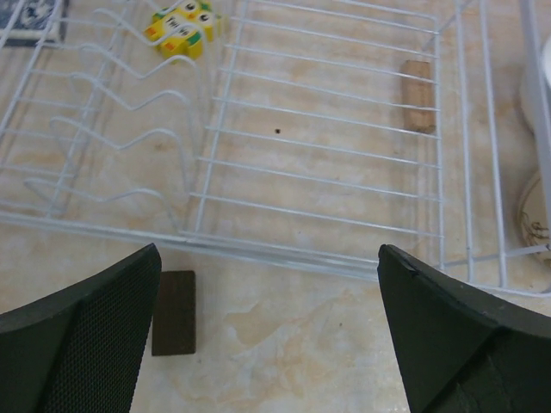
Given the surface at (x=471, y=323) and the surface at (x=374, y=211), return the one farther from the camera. the surface at (x=374, y=211)
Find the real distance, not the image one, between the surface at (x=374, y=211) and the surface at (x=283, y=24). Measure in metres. 0.217m
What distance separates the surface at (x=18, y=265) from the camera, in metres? 0.280m
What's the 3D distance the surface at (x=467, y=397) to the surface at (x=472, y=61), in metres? 0.403m
